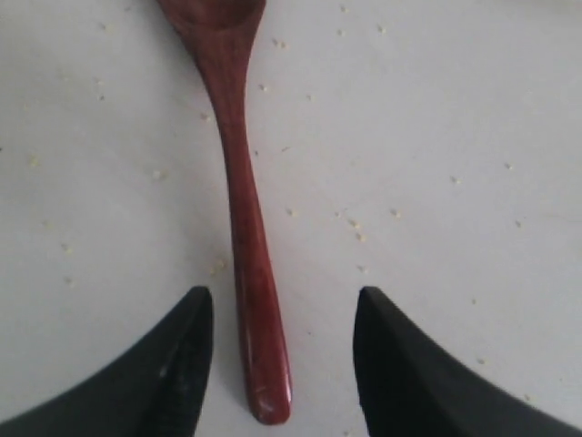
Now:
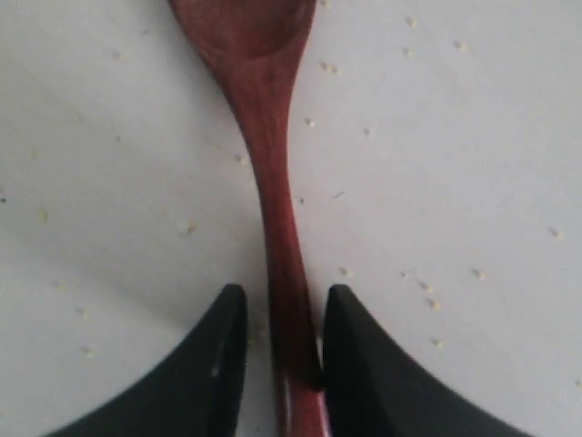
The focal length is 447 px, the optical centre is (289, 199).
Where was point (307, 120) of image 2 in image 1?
[261, 86]
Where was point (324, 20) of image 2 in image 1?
[274, 5]
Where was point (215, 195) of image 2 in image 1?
[183, 146]
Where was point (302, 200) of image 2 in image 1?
[256, 152]
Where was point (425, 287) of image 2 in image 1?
[353, 224]
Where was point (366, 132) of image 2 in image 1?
[309, 98]
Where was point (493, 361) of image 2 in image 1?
[408, 284]
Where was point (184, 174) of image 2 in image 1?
[156, 128]
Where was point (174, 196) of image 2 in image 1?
[148, 146]
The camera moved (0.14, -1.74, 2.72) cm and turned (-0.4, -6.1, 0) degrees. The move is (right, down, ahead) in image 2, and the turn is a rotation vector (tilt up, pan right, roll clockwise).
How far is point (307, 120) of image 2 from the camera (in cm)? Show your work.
Same point in image 1: (261, 86)
Lens distortion: small
Without the rotation = (261, 86) rotated by (0.4, 6.1, 0) degrees = (309, 83)
Parallax in y = 83 - 120 = -37 px
Pixels from centre = 83 - 199 = -116 px
Depth = (focal length * move down - pixels from centre * move ahead) / parallax = (447 * (-1.74) - (-116) * 2.72) / (-37) = (-777.78 - (-315.52)) / (-37) = -462.26 / (-37) = 12.5 cm
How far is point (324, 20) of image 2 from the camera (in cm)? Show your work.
Same point in image 1: (274, 5)
Lens distortion: small
Without the rotation = (274, 5) rotated by (0.4, 6.1, 0) degrees = (322, 1)
Parallax in y = 1 - 20 = -19 px
Pixels from centre = 1 - 199 = -198 px
Depth = (focal length * move down - pixels from centre * move ahead) / parallax = (447 * (-1.74) - (-198) * 2.72) / (-19) = (-777.78 - (-538.56)) / (-19) = -239.22 / (-19) = 12.6 cm
